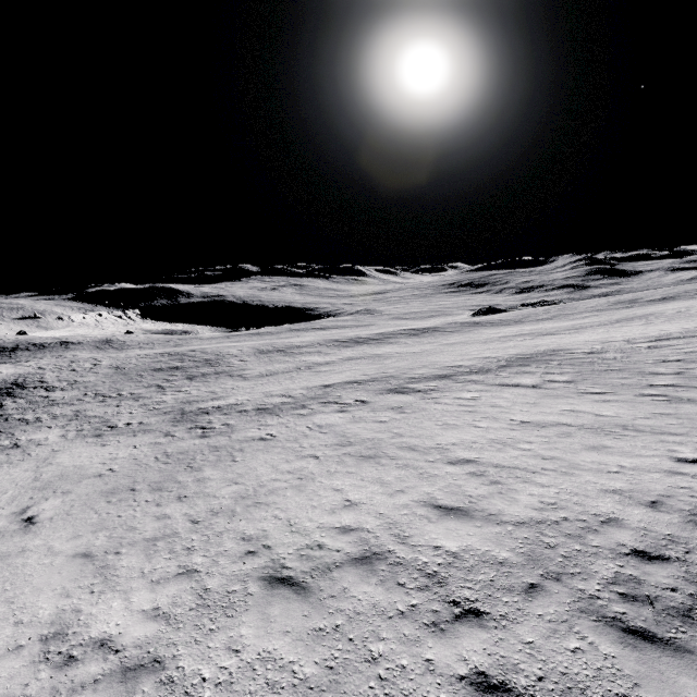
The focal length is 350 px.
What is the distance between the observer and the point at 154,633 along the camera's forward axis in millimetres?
6121

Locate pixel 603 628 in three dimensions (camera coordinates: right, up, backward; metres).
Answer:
(3.79, -4.16, -5.17)

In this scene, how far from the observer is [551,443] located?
11.4 metres

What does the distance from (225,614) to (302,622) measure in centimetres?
150

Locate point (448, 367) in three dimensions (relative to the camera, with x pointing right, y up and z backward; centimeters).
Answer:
(740, -142, -2588)

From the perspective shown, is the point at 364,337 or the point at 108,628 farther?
the point at 364,337

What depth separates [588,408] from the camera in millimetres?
14016

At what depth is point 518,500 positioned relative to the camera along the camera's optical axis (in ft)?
28.1

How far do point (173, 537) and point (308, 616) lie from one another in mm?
5019

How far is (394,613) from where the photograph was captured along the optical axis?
19.2 ft

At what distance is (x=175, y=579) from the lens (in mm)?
7449

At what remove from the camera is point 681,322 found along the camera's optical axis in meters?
29.3

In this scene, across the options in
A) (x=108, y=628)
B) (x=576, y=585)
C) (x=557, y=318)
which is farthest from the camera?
(x=557, y=318)

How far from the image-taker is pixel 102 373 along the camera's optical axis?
4175 cm

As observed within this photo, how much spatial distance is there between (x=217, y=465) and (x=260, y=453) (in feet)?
5.55

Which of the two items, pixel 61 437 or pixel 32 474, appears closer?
pixel 32 474

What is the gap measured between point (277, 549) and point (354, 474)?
372 centimetres

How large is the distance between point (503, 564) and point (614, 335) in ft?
96.5

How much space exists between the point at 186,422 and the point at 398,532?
17.7 m

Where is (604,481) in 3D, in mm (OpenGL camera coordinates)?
(6514, -3388, -8852)

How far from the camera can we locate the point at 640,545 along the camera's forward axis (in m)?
6.69

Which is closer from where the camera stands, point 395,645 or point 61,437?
point 395,645

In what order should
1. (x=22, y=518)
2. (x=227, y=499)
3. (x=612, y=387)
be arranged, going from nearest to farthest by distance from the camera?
(x=227, y=499) < (x=22, y=518) < (x=612, y=387)
